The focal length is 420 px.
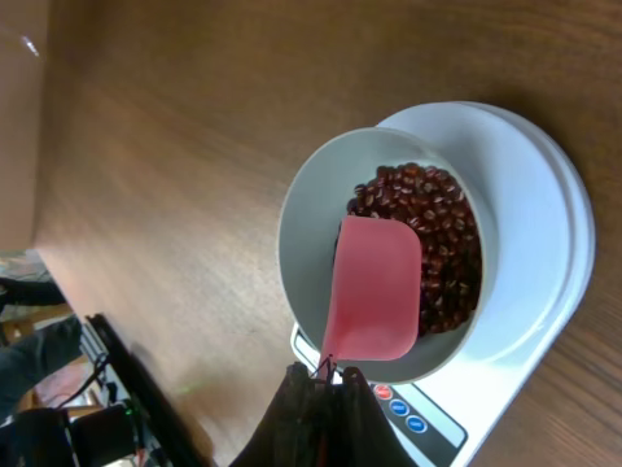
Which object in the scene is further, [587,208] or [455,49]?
[455,49]

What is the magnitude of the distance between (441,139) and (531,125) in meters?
0.045

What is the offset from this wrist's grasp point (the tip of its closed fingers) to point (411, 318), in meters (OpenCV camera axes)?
(0.022, -0.012, 0.015)

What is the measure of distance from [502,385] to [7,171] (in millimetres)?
929

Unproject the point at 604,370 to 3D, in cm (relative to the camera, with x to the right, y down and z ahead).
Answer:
(14.8, 6.9, 20.2)

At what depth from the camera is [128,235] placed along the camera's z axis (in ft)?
1.884

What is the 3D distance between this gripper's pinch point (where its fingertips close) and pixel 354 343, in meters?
0.015

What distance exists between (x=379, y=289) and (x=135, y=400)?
0.524 m

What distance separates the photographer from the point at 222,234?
1.392 feet

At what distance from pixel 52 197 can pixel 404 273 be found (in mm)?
843

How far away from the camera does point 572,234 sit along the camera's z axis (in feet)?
0.589

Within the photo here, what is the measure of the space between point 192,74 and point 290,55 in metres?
0.151

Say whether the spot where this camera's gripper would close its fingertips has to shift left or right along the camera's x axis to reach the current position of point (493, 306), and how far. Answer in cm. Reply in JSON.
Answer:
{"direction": "right", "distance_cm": 8.4}

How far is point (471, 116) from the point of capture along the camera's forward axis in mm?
204

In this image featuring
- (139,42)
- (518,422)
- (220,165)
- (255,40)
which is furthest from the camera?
(139,42)

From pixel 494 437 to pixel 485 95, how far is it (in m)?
0.202

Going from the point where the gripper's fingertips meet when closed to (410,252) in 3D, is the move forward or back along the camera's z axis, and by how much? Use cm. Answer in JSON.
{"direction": "forward", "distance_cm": 1.9}

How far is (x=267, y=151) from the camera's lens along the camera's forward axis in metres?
0.371

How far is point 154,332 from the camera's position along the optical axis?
53.9 centimetres

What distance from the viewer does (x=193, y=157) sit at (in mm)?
453

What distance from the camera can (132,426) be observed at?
0.510 m

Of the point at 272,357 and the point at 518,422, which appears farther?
the point at 272,357

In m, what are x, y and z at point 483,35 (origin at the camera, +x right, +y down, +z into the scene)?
(0.100, -0.114, 0.236)

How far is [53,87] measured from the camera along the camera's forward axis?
2.462 ft

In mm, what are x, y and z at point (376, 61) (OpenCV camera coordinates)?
(46, -119, 288)

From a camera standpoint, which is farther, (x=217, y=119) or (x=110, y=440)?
(x=110, y=440)

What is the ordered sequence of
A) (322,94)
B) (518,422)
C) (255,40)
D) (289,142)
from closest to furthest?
(518,422), (322,94), (289,142), (255,40)
